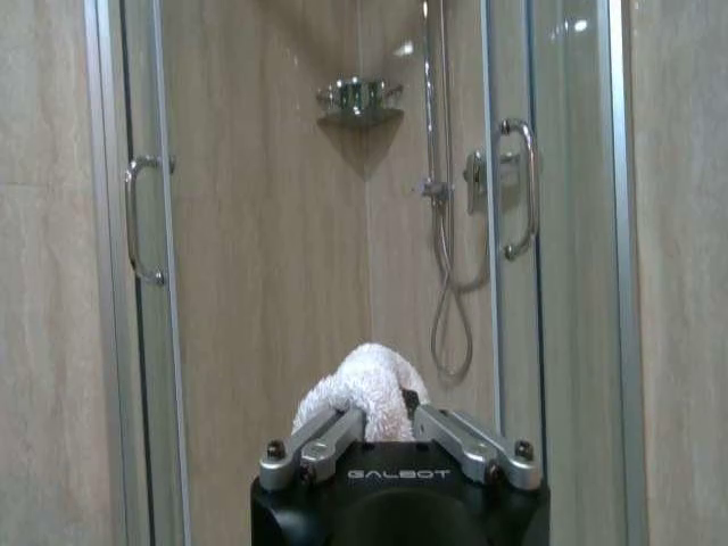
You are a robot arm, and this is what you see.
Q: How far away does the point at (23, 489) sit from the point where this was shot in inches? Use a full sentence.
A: The point at (23, 489) lies at roughly 27.2 inches from the camera.
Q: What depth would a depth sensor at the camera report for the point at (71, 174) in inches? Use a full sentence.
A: The image puts the point at (71, 174) at a depth of 28.3 inches.
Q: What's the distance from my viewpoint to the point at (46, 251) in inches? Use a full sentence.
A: In camera coordinates, the point at (46, 251) has a depth of 27.6 inches.
